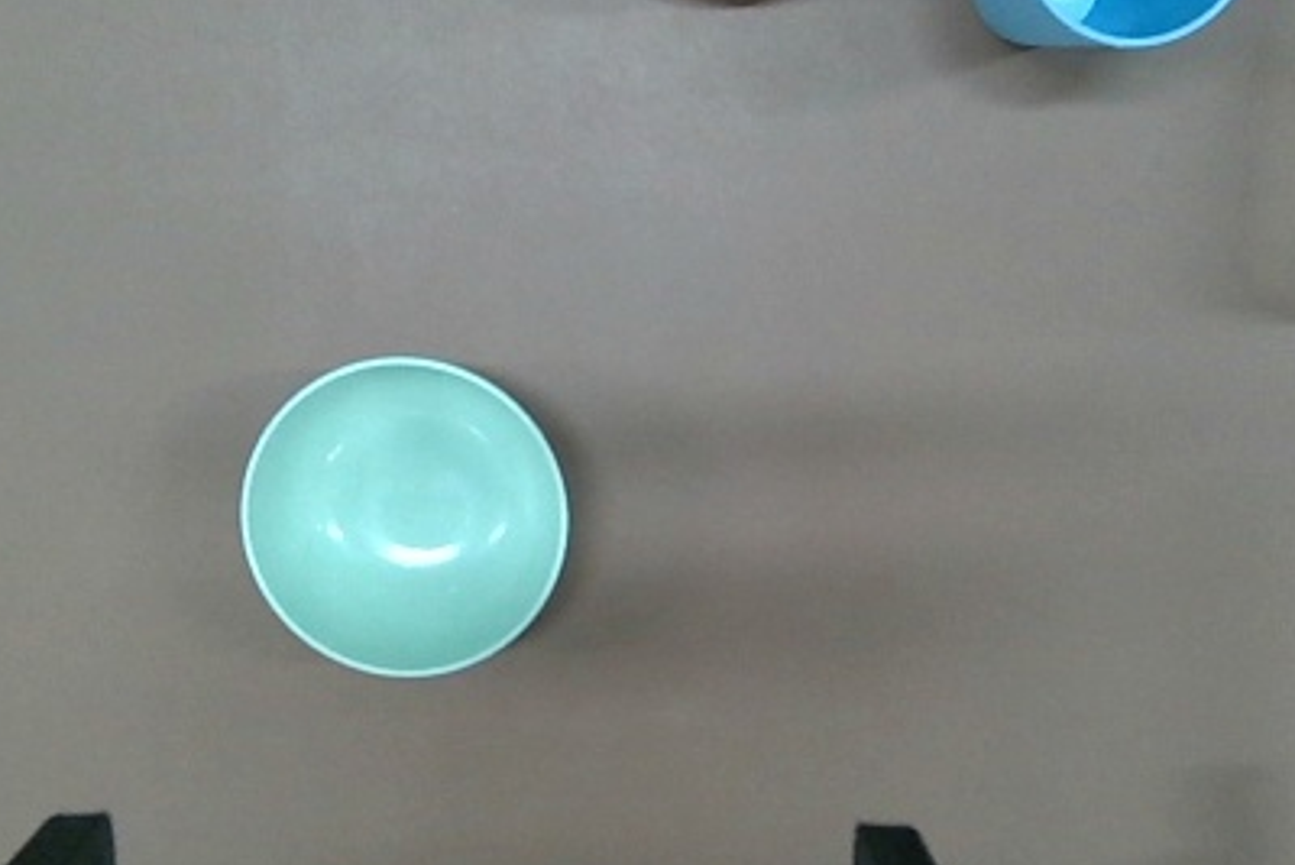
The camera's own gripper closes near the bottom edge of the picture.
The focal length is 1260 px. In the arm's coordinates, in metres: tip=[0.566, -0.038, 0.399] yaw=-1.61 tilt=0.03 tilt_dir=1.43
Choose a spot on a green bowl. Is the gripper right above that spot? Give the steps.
Green bowl: at (399, 503)
Where the gripper would land: (570, 425)
Error right in the image ≈ -0.077 m
Error up in the image ≈ -0.033 m
Image right, in the arm's axes = (cos(yaw), sin(yaw)) = (cos(-1.61), sin(-1.61)) = (-0.039, -0.999)
Image up, in the arm's axes = (-sin(yaw), cos(yaw)) = (0.999, -0.039)
Move = error right × image right + error up × image up = -0.077 × (-0.039, -0.999) + (-0.033) × (0.999, -0.039) = (-0.030, 0.078) m
Goal = tip + move = (0.566, -0.038) + (-0.030, 0.078) = (0.536, 0.040) m
Distance to move = √((-0.030)² + 0.078²) = 0.084 m
Lined up (within 0.02 m)? 0.084 ≥ 0.02, so no
